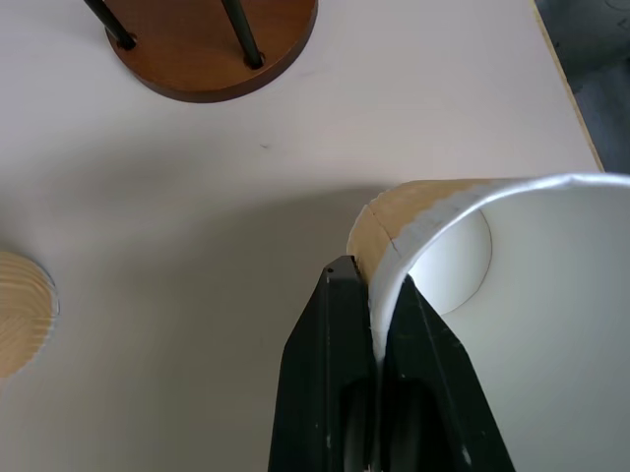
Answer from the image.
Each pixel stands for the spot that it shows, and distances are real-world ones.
point-to-point distance the point at [506, 278]–the point at [497, 144]: 6.7 cm.
the point at [307, 66]–the point at [408, 17] distance: 5.6 cm.
nearer to lens (the point at [506, 278] / the point at [44, 225]): The point at [506, 278].
